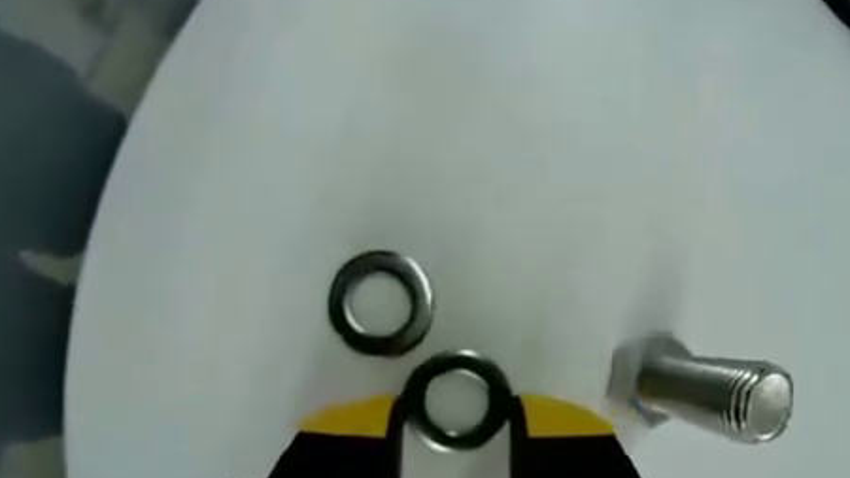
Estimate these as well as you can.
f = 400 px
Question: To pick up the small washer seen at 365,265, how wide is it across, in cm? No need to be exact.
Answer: ~3 centimetres

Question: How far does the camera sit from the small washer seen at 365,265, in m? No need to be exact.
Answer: ~0.13 metres

